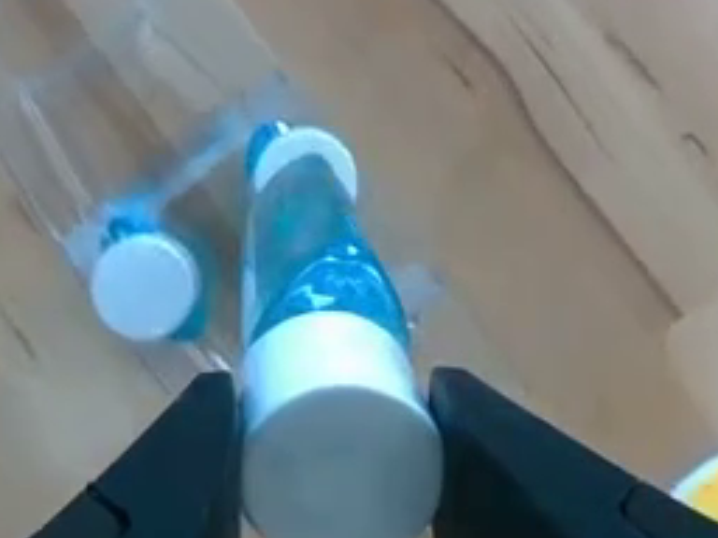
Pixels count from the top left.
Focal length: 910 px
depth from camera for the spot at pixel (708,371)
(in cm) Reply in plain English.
The z-distance from the camera to the spot at pixel (708,371) is 31.4 cm.
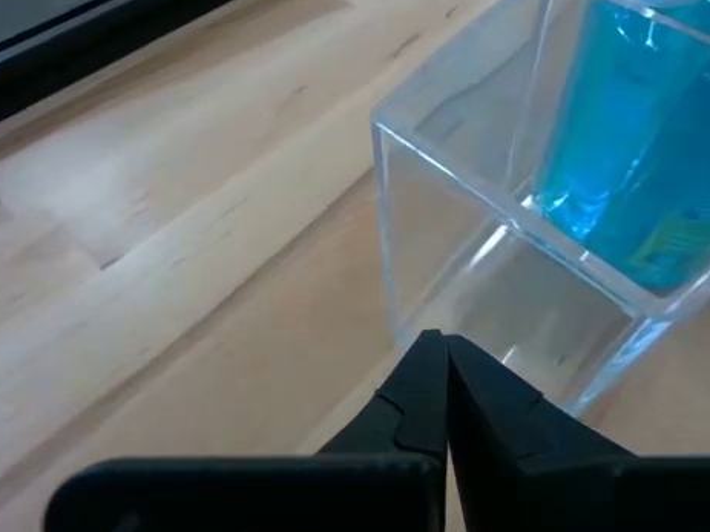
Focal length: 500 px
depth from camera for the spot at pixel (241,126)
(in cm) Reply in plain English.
The z-distance from the camera to the spot at pixel (241,126) is 25.0 cm.
